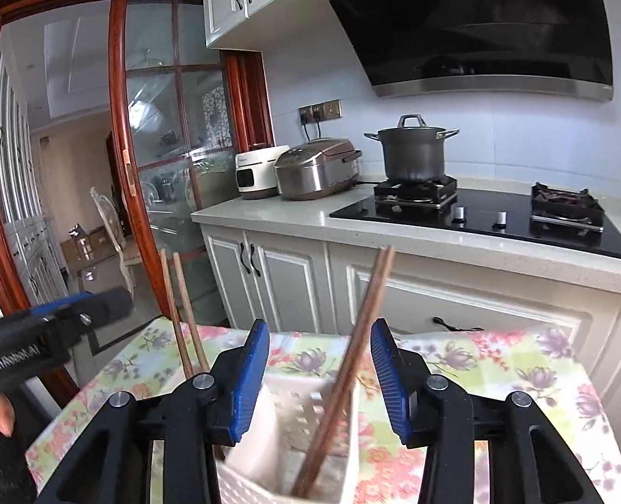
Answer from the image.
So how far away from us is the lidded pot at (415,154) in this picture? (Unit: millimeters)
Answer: About 733 millimeters.
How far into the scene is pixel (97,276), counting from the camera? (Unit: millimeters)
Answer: Somewhere near 3482 millimeters.
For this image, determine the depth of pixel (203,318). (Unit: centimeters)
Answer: About 159.0 centimeters from the camera.
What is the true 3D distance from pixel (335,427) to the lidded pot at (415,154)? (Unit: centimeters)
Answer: ~73.6 centimeters
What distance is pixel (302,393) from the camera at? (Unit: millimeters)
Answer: 197 millimeters or so.
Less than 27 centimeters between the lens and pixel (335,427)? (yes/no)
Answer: yes
